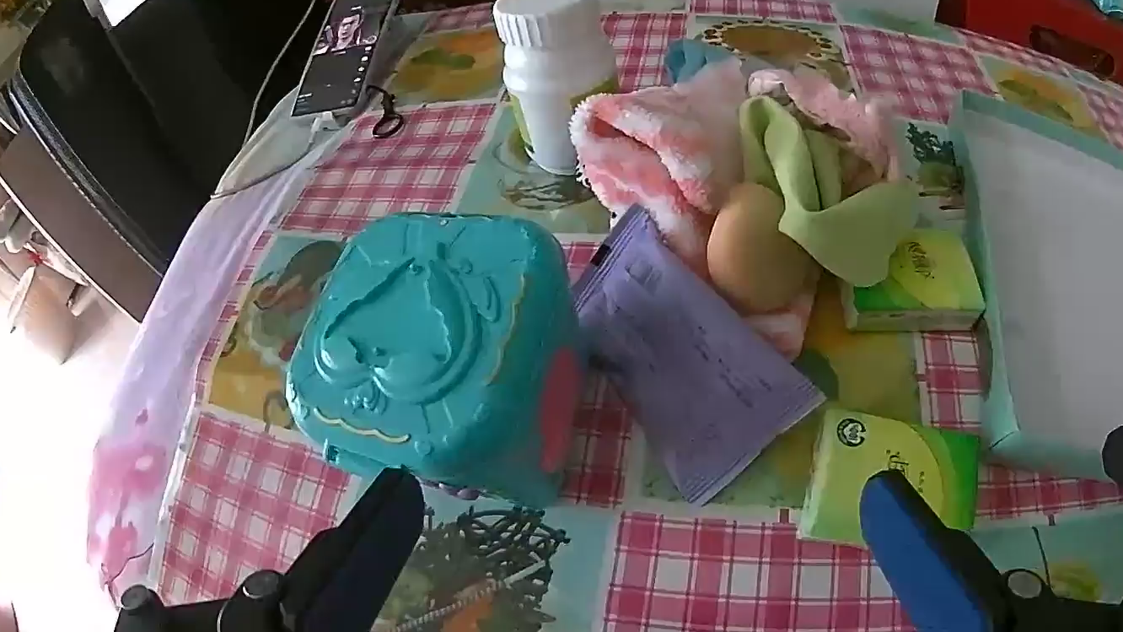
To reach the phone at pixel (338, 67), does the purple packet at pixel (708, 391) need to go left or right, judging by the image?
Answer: Left
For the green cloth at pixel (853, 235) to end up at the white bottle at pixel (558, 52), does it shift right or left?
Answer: Left
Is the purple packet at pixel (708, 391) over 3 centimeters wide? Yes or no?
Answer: Yes
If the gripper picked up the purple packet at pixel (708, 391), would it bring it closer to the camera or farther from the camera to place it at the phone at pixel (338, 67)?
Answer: Farther
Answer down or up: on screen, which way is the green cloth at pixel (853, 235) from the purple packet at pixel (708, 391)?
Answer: Up
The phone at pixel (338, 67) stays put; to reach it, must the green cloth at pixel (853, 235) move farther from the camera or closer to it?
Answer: Farther
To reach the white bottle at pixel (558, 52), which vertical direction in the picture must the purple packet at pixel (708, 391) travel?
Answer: Up
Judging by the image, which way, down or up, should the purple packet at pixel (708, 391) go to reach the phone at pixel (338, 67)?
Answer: Up
